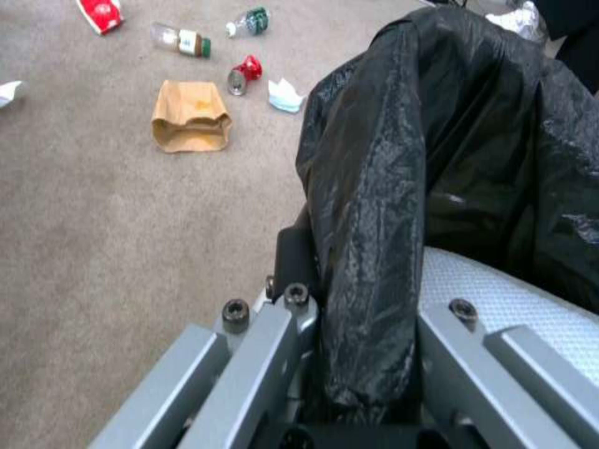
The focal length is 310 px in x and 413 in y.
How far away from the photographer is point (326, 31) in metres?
1.249

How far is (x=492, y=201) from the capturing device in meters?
0.197

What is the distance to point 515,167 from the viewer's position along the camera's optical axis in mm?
184

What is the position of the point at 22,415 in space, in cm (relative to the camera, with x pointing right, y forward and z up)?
(-36.6, 39.7, -18.9)

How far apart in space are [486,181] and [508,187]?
0.014 metres

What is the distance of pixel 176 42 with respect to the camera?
2.968 feet

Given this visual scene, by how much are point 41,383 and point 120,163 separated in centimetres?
35.2

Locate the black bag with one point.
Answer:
[399,188]

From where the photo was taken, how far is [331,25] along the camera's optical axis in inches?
50.90

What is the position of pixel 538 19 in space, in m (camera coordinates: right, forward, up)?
(0.842, 1.063, 0.544)

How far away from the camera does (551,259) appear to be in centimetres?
19.1

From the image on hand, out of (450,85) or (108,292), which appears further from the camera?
(108,292)

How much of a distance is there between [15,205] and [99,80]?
0.346 meters

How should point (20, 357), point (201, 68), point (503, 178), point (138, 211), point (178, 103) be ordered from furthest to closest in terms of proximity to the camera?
1. point (201, 68)
2. point (178, 103)
3. point (138, 211)
4. point (20, 357)
5. point (503, 178)

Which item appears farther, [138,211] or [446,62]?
[138,211]

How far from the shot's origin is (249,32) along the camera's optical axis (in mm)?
1080

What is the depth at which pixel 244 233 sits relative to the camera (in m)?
0.622

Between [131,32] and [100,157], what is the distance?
0.456 m
